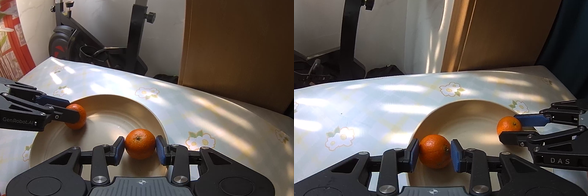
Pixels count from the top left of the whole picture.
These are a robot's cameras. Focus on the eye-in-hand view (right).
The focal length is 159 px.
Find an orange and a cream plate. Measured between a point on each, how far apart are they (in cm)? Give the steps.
Orange: pixel (434, 151), depth ≈ 14.6 cm
Cream plate: pixel (471, 113), depth ≈ 23.3 cm
Difference in the image plane ≈ 6.3 cm
Depth difference = 23.3 − 14.6 = 8.7 cm
Straight-line distance = √(difference in the image plane² + depth difference²) = √(6.3² + 8.7²) = 10.7 cm
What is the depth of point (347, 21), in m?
0.441
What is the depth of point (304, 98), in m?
0.223
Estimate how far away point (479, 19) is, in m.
0.280
